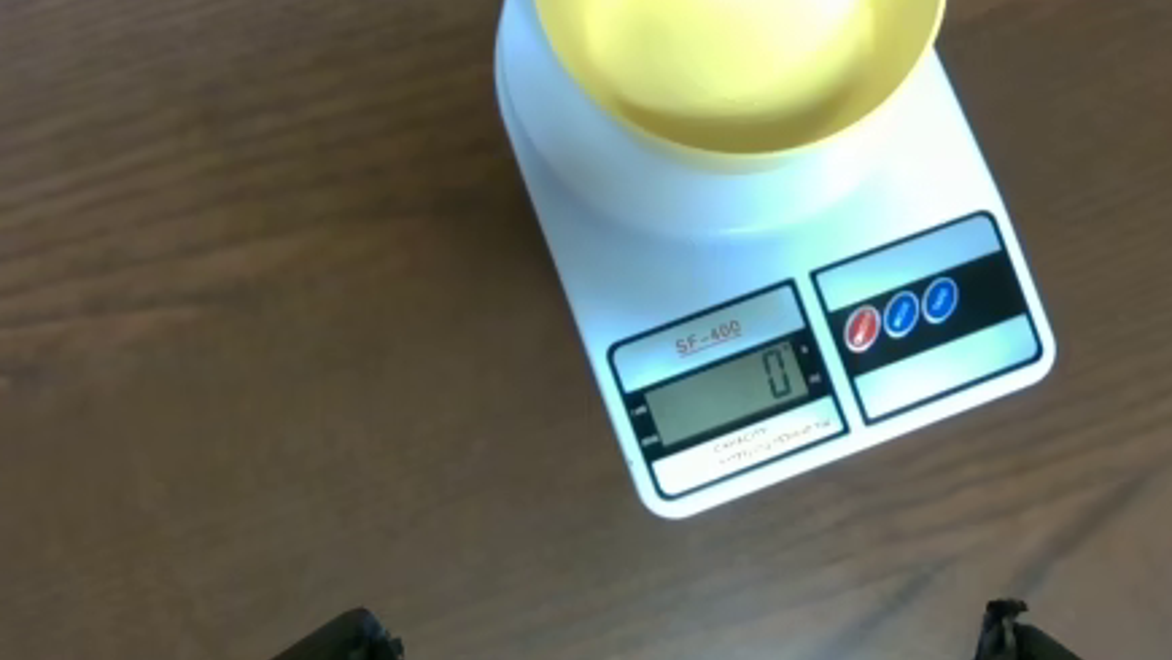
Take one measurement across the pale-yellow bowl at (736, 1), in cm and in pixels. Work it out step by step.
Real size ≈ 11.4 cm
Edge pixels: (540, 16), (941, 16)
Size in the image = 941 − 540 = 401 px
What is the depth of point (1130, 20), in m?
0.338
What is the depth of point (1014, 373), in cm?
29.8
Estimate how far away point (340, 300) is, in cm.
31.4
